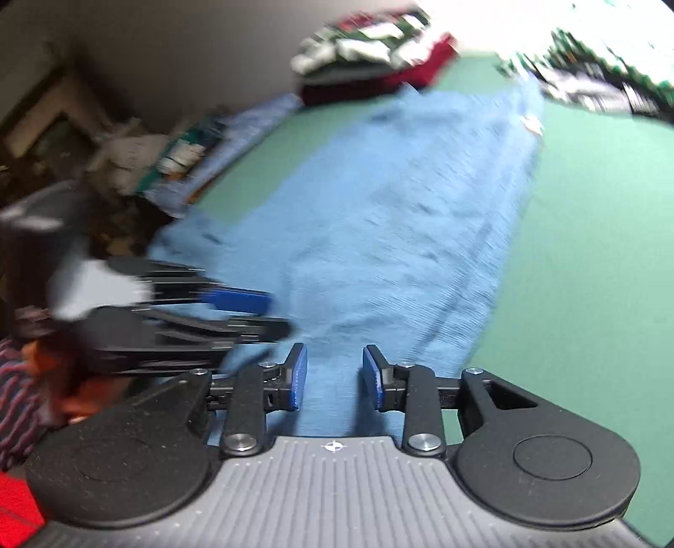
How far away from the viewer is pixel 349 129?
40.7cm

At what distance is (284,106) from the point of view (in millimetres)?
733

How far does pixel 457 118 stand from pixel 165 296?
0.33m

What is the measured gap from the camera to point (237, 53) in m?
0.77

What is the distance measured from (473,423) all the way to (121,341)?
16.7 cm

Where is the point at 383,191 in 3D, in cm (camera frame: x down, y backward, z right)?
(-7.7, -28.7, 4.6)

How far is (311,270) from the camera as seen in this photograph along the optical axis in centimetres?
24.3

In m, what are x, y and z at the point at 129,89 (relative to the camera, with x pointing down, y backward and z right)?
(-1.016, -1.242, -1.141)

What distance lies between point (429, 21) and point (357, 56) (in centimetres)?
15.7

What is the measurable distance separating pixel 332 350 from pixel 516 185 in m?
0.17

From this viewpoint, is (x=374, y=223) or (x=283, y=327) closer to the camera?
(x=283, y=327)

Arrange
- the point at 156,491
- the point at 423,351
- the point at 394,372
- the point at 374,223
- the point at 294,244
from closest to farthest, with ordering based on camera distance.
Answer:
the point at 156,491 → the point at 394,372 → the point at 423,351 → the point at 374,223 → the point at 294,244

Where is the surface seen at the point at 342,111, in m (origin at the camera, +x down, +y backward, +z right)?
(-0.275, -0.485, 0.013)

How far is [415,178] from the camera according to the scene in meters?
0.27

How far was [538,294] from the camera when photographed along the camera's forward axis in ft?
0.55

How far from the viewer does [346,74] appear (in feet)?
1.47

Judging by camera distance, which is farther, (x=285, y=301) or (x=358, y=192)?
(x=358, y=192)

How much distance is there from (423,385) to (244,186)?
1.461 ft

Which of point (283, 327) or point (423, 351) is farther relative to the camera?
point (283, 327)

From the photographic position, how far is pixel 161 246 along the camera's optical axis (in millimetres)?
452

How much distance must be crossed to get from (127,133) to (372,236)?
1.41 metres

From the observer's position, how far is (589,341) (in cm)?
13.5

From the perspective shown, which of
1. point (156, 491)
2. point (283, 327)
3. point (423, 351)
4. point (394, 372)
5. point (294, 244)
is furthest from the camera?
point (294, 244)
